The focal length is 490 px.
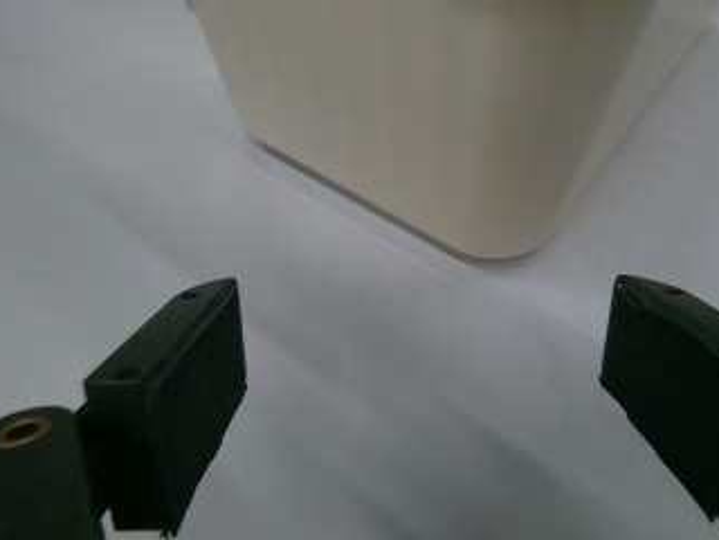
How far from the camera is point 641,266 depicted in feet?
0.508

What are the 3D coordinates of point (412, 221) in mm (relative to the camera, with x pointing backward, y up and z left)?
(-158, 16, -17)

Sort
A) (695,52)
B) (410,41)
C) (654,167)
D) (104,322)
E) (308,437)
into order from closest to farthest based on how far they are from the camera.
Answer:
(410,41)
(308,437)
(104,322)
(654,167)
(695,52)

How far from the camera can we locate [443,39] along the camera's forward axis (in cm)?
9.7

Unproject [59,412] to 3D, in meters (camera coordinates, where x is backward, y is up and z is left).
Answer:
(-0.065, -0.019, 0.039)

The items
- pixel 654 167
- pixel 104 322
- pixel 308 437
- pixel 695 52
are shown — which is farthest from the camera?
pixel 695 52

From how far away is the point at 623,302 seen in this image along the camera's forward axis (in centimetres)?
8.6

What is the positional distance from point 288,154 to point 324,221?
29 millimetres

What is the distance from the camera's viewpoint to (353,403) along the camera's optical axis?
0.443 feet

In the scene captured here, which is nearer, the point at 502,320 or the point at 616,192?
the point at 502,320

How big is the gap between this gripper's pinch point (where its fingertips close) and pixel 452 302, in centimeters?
4.3

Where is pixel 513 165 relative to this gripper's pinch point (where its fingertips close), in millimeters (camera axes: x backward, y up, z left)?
(-3, 33, -22)

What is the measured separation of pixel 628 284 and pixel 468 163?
0.159 ft

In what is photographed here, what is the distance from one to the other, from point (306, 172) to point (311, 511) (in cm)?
12.0

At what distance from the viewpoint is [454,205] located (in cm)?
13.6

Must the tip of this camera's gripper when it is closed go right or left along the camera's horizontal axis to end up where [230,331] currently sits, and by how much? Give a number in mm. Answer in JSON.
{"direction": "left", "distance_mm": 38}

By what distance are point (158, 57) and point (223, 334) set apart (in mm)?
208

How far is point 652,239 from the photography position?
161 millimetres

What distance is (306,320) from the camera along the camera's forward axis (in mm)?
152

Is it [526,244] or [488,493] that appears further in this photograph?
[526,244]

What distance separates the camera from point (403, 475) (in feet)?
0.405

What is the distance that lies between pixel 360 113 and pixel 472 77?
1.62 inches

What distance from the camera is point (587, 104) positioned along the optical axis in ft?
0.335

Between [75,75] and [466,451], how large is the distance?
24.3 cm

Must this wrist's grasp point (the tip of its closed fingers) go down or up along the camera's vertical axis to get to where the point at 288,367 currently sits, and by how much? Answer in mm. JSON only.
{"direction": "down", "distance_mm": 20}

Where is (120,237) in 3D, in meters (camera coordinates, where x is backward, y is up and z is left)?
(-0.176, 0.012, 0.084)

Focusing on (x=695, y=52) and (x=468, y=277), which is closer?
(x=468, y=277)
